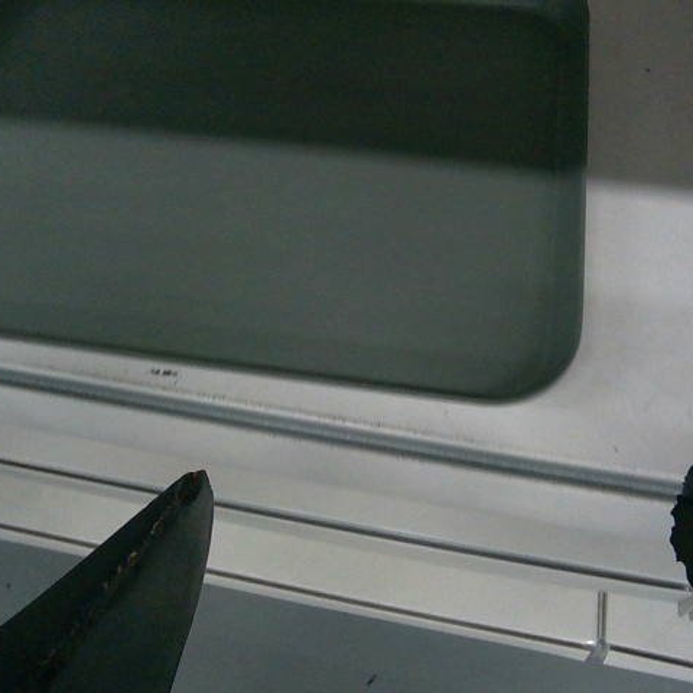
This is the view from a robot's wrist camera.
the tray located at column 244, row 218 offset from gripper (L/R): Left: 7.3 cm.
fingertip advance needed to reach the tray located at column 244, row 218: 17.6 cm.
